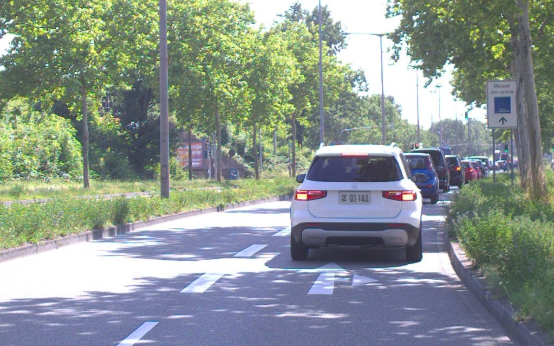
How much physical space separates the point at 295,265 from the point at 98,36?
31.7 metres

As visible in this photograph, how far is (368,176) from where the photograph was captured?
70.0 ft

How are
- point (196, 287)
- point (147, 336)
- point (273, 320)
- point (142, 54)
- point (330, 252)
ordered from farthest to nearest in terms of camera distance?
point (142, 54), point (330, 252), point (196, 287), point (273, 320), point (147, 336)

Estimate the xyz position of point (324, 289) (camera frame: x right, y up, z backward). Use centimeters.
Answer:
(54, -131, -1804)

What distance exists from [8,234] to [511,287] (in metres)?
8.32

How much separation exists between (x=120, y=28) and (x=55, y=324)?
50427mm

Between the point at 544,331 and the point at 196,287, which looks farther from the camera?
the point at 196,287

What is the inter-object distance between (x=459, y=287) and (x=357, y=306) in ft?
9.66

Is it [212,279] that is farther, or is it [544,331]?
[212,279]

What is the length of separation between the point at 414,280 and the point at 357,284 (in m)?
0.96

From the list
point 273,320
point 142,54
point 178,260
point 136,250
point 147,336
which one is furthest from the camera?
point 142,54

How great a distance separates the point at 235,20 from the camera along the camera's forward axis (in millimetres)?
79010

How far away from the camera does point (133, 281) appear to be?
18.8m

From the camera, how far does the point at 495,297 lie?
1585cm

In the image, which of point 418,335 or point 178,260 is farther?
point 178,260

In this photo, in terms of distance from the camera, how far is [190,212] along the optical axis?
3670cm

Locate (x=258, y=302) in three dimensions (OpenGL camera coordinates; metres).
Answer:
(-0.19, -1.34, -16.66)

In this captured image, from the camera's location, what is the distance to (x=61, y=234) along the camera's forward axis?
2457 cm

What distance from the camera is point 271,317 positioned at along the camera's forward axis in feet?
49.3

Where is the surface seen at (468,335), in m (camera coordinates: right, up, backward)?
(1.65, -1.39, -13.75)

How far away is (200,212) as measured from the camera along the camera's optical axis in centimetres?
3762

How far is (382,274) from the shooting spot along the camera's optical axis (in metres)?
20.5

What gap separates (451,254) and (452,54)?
1488 inches
